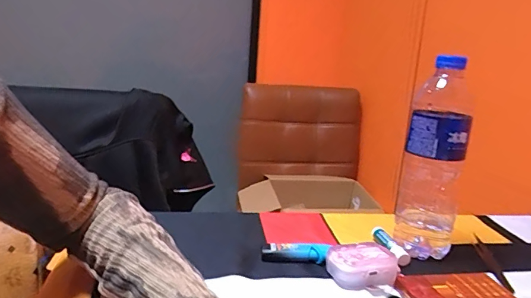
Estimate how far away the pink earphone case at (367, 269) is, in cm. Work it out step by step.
Edges: (326, 269), (397, 262)
Actual size ≈ 7.2 cm
Apparent size = √((397 - 326)² + (269 - 262)²) = 71 px
Focal length ≈ 420 px
Depth = focal length · actual size / apparent size = 420 · 7.2 / 71 = 42.6 cm
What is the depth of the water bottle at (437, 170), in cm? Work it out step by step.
Edges: (453, 55), (416, 258)
Actual size ≈ 23.7 cm
Apparent size = √((453 - 416)² + (258 - 55)²) = 206 px
Depth = focal length · actual size / apparent size = 420 · 23.7 / 206 = 48.3 cm
